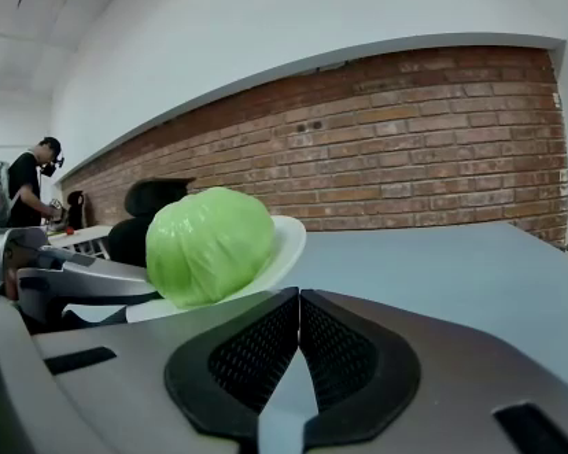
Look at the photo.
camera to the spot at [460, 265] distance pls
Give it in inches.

around 15.6 in

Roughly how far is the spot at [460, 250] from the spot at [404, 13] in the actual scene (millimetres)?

around 759 mm

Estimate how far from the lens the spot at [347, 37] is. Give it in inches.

around 18.8 in

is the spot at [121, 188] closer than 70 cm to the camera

no

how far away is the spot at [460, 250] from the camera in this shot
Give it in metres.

around 0.455 m

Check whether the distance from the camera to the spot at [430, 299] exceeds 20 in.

no

